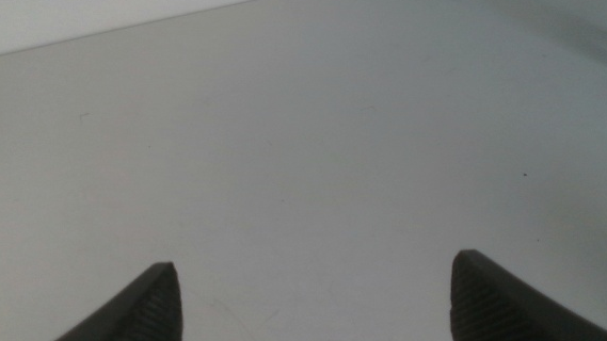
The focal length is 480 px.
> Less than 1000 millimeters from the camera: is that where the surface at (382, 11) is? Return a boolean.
true
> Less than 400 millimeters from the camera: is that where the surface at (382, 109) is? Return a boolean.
false
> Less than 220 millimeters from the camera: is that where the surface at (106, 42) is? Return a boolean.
false
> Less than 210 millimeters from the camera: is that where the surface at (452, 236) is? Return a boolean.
false
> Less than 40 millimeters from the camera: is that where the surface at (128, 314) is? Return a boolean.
false
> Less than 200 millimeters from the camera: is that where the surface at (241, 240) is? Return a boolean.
false
